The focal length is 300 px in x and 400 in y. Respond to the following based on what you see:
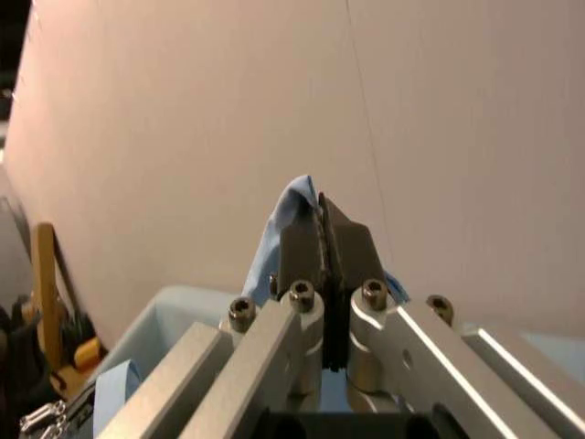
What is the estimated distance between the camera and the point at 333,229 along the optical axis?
0.127 metres

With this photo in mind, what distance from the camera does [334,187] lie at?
0.642m

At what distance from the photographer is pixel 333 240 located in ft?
0.399
